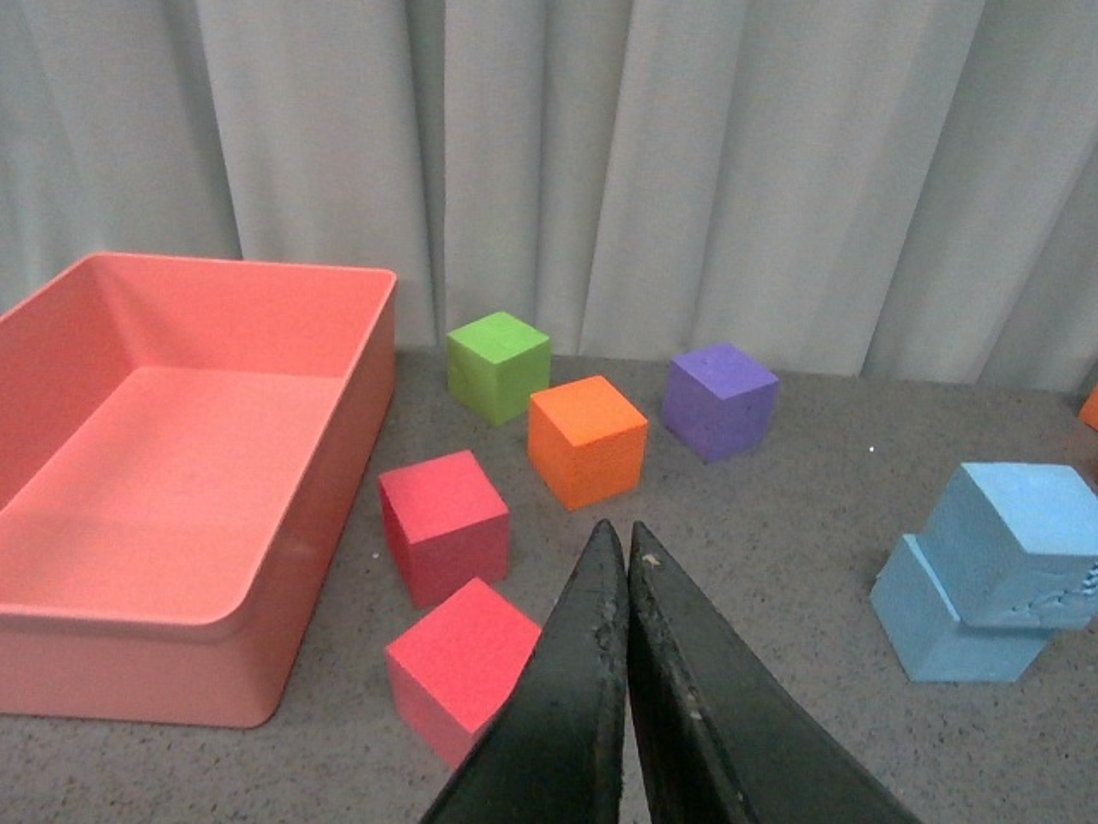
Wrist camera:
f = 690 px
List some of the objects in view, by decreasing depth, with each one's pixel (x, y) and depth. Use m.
1. gray curtain: [908, 189], 0.537 m
2. green cube: [496, 361], 0.514 m
3. pink plastic bin: [186, 445], 0.507 m
4. purple cube: [719, 402], 0.493 m
5. orange cube: [585, 440], 0.443 m
6. red cube: [446, 526], 0.374 m
7. light blue cube: [930, 639], 0.364 m
8. light blue cube: [1011, 545], 0.312 m
9. red cube: [450, 673], 0.303 m

